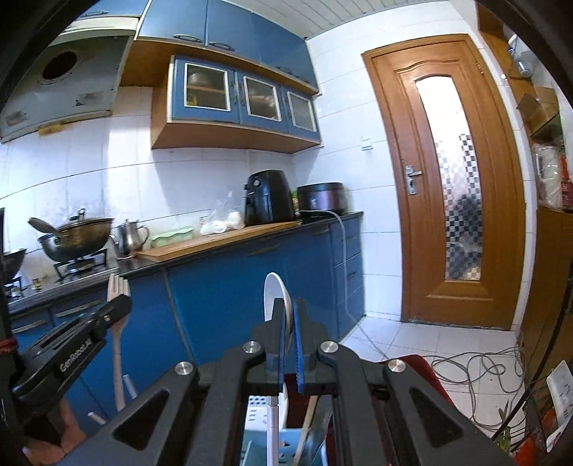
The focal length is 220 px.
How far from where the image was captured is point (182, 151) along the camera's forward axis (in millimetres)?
1041

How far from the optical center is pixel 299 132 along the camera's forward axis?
128.7cm

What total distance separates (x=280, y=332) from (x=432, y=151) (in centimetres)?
140.0

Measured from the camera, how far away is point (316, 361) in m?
0.08

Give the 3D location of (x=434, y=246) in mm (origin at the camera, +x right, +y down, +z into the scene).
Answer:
(909, -17, 1136)

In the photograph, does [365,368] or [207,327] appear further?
[207,327]

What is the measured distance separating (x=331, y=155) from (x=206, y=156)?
866mm

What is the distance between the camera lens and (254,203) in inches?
43.95

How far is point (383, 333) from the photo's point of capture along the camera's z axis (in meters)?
1.30

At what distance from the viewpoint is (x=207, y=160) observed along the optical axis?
1.16 m

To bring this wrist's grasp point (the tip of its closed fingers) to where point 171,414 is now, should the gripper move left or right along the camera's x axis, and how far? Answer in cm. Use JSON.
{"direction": "left", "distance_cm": 3.5}

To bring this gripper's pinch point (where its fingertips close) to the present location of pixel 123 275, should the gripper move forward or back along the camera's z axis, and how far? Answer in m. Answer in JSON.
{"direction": "forward", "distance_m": 0.316}

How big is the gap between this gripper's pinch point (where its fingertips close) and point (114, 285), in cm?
16.7

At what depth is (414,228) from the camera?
1201 mm

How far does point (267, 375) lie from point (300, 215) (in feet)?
4.44

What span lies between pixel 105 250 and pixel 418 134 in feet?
5.52

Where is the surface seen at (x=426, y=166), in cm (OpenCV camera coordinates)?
(83.4, -49.4, 105.4)

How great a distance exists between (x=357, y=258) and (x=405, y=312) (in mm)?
530

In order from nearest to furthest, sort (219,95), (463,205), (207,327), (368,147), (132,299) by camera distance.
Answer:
(132,299) → (207,327) → (219,95) → (463,205) → (368,147)

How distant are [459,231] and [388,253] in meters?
0.51

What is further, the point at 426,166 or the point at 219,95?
the point at 426,166

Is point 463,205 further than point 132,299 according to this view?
Yes

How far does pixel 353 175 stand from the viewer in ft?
4.61

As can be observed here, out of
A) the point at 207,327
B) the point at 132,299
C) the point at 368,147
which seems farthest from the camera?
the point at 368,147

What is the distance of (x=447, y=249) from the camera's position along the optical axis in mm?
1089

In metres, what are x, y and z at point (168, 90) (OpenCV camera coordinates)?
(-0.523, -0.696, 0.672)

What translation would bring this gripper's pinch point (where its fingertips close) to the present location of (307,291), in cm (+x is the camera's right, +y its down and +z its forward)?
(9.4, 16.5, 89.8)
